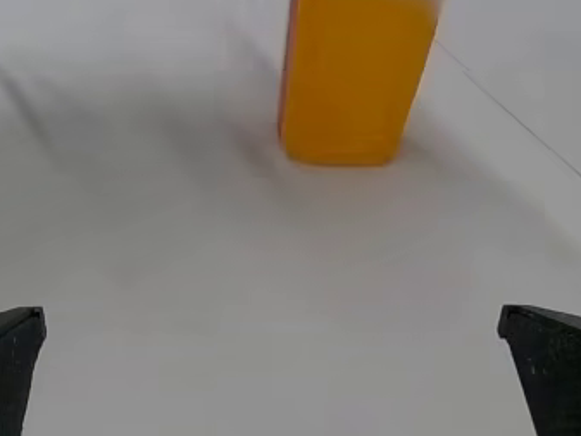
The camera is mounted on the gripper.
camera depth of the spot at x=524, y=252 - 29.2 cm.
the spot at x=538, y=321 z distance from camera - 9.8 cm.
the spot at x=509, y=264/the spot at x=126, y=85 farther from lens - The spot at x=126, y=85.
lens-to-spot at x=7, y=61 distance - 34.9 cm.
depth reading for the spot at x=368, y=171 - 31.9 cm.
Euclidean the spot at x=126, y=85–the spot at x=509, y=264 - 20.3 cm.
